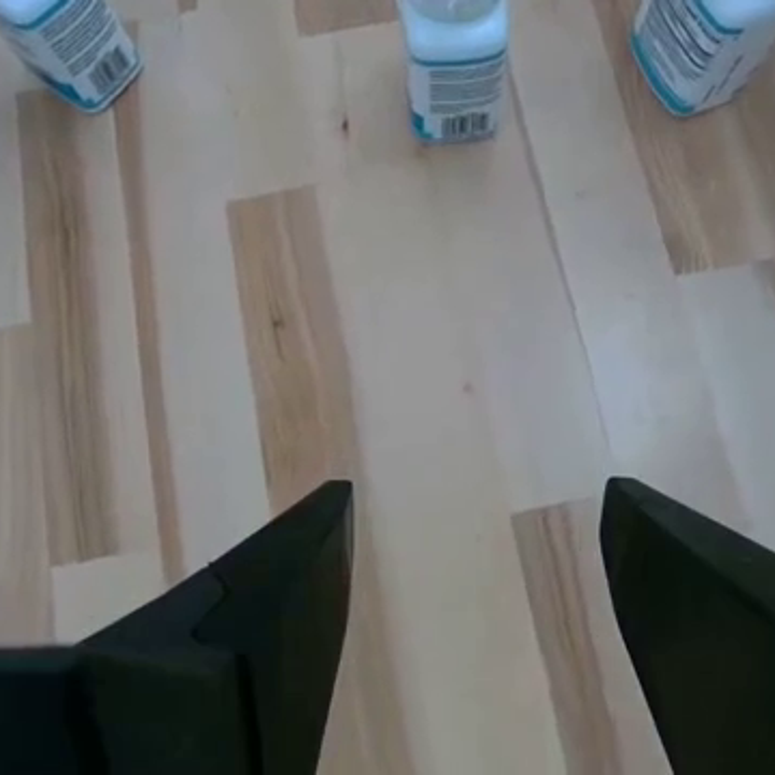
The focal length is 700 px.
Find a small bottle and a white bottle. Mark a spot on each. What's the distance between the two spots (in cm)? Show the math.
Small bottle: at (69, 41), depth: about 27.1 cm
White bottle: at (446, 76), depth: about 25.6 cm
Offset across the image: about 14.8 cm
Depth offset = 27.1 - 25.6 = 1.5 cm
Straight-line distance = sqrt(offset across the image^2 + depth offset^2) = sqrt(14.8^2 + 1.5^2) = 14.9 cm
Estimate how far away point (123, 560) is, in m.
0.265
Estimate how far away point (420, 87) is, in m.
0.264
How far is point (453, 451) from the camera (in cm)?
27.1
